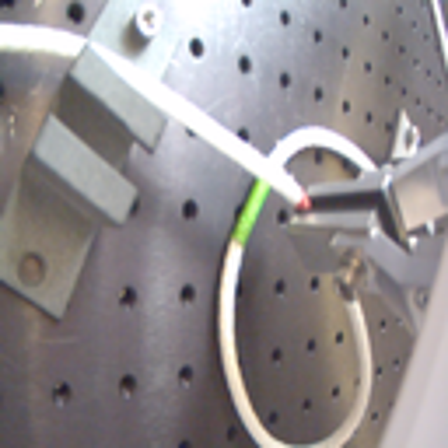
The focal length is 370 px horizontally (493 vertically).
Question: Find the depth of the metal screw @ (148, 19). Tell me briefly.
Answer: It's about 12.0cm away.

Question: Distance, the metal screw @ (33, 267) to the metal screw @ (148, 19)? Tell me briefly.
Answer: roughly 7.5cm

